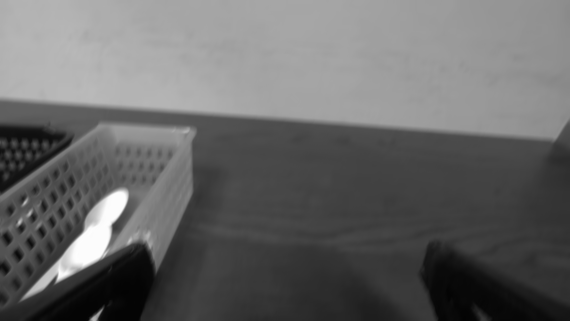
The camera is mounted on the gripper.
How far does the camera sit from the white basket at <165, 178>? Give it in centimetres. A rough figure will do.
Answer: Looks like 28 cm.
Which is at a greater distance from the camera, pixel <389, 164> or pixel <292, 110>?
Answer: Pixel <292, 110> is the farther one.
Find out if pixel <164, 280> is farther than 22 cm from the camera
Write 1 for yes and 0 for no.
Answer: 1
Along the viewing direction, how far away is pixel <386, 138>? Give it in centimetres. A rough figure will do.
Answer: It's 57 cm away.
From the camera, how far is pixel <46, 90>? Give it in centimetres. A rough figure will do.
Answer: Depth: 62 cm.
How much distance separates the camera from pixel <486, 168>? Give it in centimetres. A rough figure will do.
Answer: Close to 49 cm.
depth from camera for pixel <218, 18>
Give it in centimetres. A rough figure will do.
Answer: Somewhere near 52 cm.
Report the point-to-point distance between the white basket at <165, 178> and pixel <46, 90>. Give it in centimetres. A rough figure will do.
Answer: 55 cm
